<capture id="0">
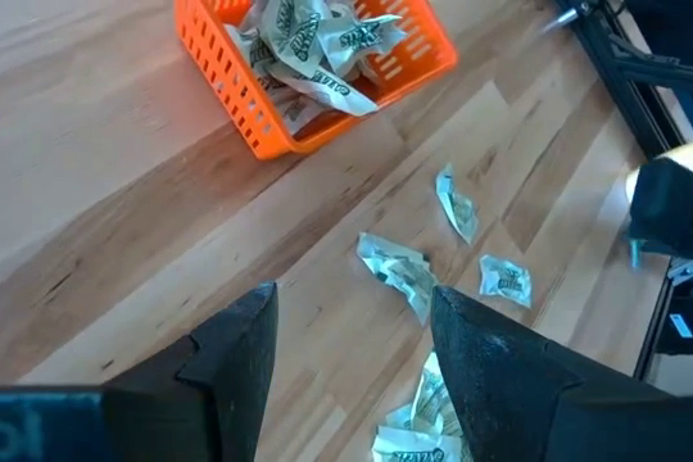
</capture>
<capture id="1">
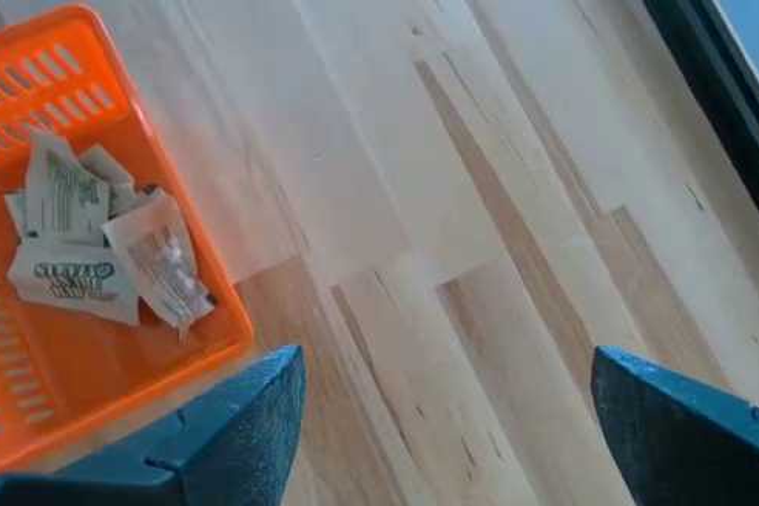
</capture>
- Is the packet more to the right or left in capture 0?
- Right
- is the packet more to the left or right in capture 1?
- Left
